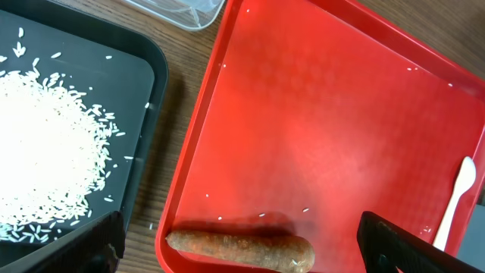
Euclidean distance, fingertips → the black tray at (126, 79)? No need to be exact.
roughly 16 cm
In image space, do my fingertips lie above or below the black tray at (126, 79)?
The fingertips appear below the black tray at (126, 79) in the picture.
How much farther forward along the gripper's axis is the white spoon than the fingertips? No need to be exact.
21 cm more.
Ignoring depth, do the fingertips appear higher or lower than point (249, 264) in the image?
The fingertips are higher in the image.
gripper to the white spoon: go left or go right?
Pretty sure it's right.
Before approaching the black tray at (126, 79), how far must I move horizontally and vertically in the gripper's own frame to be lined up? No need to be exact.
It's 9 cm left and 3 cm up in the gripper's frame.
